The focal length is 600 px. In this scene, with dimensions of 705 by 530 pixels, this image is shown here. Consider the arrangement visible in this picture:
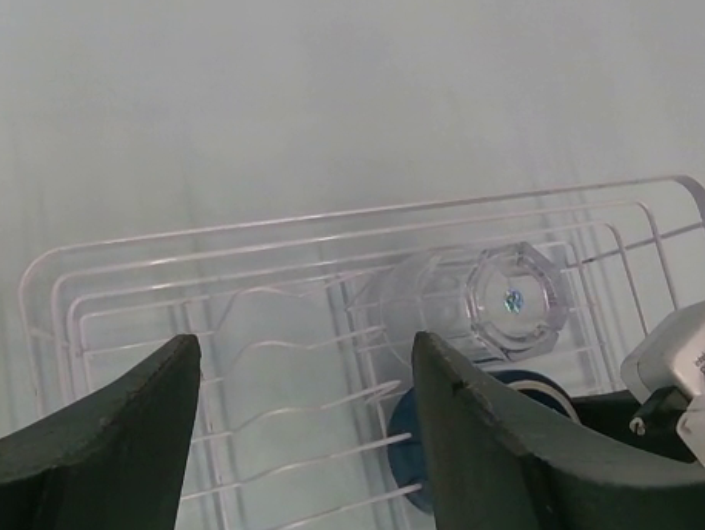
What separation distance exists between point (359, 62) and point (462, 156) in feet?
0.352

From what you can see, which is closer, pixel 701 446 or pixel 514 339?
pixel 701 446

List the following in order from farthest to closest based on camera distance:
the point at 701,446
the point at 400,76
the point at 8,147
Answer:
the point at 400,76 > the point at 8,147 > the point at 701,446

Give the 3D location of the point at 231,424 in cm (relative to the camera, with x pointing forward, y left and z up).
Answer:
(36.6, 7.5, -9.9)

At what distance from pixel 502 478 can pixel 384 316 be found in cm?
33.4

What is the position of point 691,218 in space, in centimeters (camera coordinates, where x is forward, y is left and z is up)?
(54.5, -29.6, 4.1)

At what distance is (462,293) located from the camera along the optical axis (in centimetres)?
32.5

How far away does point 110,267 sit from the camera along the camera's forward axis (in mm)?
361

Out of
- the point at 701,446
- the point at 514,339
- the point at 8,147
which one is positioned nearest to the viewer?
the point at 701,446

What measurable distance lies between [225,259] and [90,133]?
0.118m

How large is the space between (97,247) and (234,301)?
91 millimetres

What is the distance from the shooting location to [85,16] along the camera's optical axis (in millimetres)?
392

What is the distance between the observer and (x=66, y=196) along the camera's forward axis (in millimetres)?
361

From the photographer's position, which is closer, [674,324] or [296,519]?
[674,324]

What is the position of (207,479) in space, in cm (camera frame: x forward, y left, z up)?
(35.3, 8.8, -12.9)

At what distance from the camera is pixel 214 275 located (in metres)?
0.383

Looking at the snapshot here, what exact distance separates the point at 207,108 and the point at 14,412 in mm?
227

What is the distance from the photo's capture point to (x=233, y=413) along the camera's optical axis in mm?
368

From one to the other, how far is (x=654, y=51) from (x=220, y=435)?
0.523 metres

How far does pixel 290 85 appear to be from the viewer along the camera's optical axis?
43.6cm

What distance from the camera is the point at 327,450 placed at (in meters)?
0.383

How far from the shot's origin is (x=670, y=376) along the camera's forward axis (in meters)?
0.194

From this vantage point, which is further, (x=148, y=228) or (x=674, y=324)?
(x=148, y=228)
